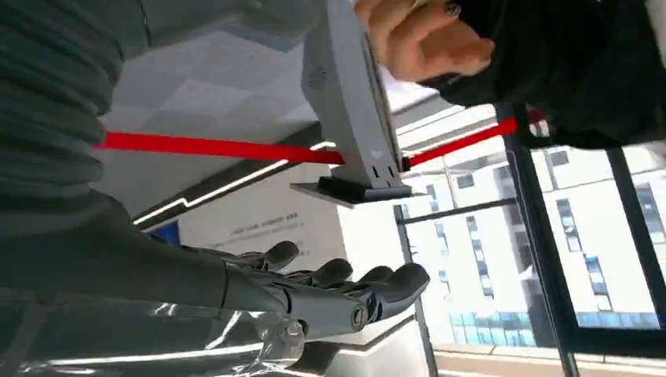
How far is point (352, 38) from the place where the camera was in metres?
1.491

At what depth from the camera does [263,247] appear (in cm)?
406.5

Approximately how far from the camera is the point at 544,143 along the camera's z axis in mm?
918

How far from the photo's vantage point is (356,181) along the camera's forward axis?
1263 mm

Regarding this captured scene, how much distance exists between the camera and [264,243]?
405.2cm

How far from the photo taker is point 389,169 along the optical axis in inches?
55.58

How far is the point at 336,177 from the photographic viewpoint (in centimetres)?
132.0
